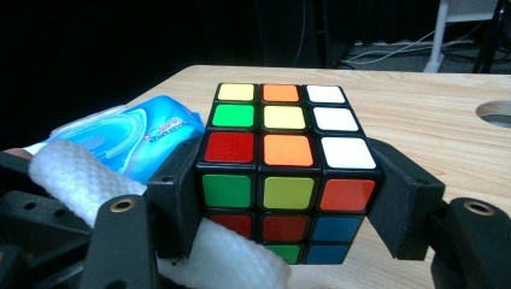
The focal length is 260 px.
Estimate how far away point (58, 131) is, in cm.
28.6
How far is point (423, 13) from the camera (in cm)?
163.0
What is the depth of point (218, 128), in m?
0.091
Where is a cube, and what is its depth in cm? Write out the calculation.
Location: (283, 163)
Edge pixels: (198, 171), (382, 176)
Span in pixels = √((382 - 198)² + (176 - 171)²) = 184 px
Real span ≈ 5.5 cm
Depth = focal length × real span / span in pixels = 260 × 5.5 / 184 = 7.8 cm
